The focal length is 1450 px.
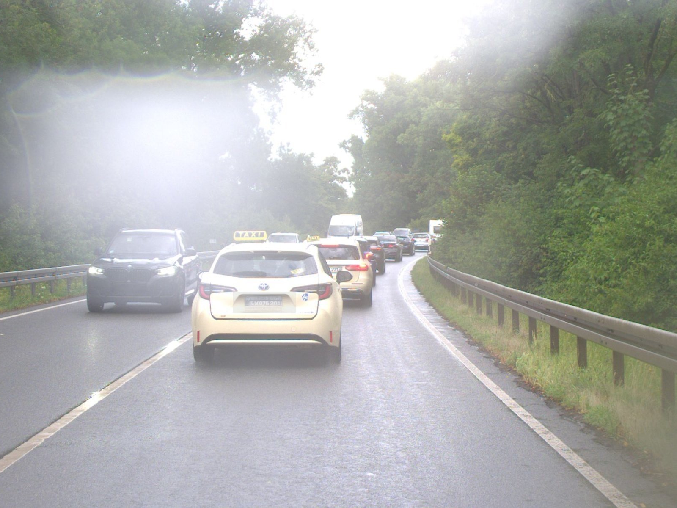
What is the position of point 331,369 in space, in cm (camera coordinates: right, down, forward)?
(-8, 132, 1662)

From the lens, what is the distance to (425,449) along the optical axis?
10.4 m

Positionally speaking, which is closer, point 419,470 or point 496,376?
point 419,470

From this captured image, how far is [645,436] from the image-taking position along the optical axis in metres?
10.7

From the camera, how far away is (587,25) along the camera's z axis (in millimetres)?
30350

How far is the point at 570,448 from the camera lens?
10570mm

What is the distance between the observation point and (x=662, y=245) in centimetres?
2100

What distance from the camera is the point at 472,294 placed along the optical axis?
31837 mm

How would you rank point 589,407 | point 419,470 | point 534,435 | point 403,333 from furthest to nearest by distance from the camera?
point 403,333, point 589,407, point 534,435, point 419,470

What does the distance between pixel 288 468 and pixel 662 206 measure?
13.0m

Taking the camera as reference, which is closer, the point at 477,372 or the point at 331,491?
the point at 331,491

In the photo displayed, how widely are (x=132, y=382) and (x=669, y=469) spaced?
725 cm

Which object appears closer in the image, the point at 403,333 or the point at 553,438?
the point at 553,438

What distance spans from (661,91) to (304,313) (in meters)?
19.2

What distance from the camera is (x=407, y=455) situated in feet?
33.6

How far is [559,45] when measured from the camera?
31577mm

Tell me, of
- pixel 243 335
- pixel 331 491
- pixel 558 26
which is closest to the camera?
pixel 331 491

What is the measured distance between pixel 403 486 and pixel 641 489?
57.6 inches

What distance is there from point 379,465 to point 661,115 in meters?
24.9

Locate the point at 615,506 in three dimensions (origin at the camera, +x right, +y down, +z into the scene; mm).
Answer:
(1584, 1434, 8333)

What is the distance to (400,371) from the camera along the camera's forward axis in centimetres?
1644

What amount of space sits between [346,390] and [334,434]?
3.20m

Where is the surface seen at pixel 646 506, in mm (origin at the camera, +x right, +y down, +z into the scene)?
(1771, 1445, 8371)
